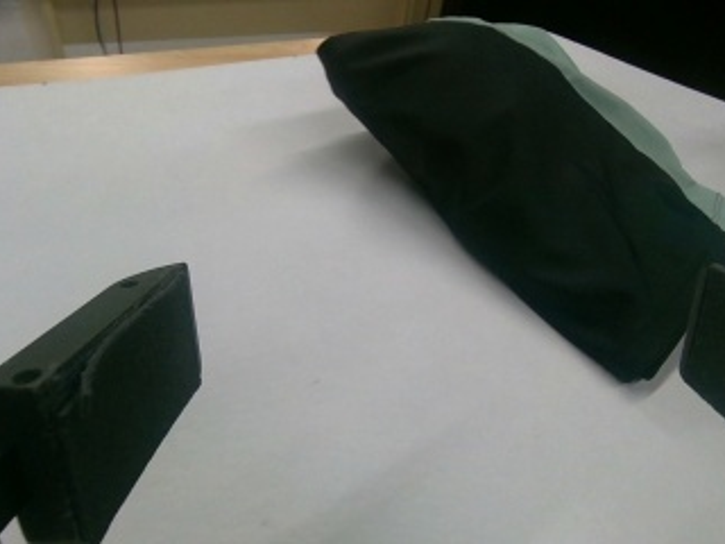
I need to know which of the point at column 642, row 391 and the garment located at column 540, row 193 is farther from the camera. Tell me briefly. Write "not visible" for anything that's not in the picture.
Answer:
Probably the garment located at column 540, row 193.
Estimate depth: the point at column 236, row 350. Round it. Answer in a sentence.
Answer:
It's roughly 0.19 m from the lens.
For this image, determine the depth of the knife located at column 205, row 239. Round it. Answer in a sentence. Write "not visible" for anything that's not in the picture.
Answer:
not visible
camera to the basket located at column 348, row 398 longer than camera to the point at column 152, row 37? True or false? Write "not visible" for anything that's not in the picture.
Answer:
not visible
